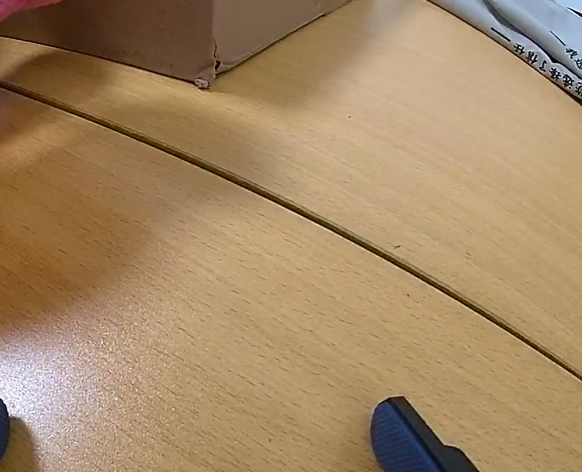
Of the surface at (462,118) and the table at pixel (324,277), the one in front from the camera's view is the table at pixel (324,277).
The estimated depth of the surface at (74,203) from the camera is 14.6cm.
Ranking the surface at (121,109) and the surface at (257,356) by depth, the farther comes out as the surface at (121,109).
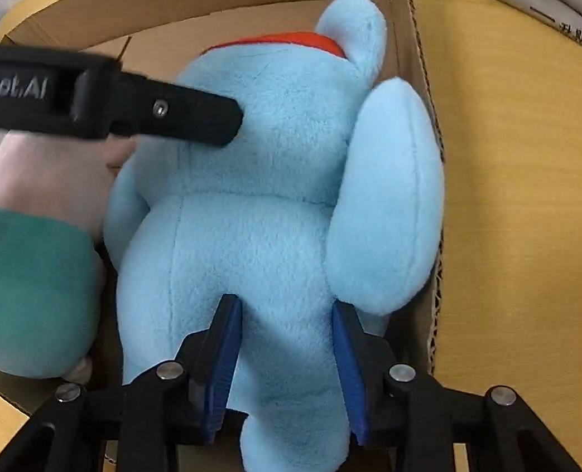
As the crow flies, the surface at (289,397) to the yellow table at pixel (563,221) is 20.5cm.
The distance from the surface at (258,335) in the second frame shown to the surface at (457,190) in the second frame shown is 15.5cm.
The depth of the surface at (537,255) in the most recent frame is 17.7cm.
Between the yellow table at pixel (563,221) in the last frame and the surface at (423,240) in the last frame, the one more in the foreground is the surface at (423,240) in the last frame.
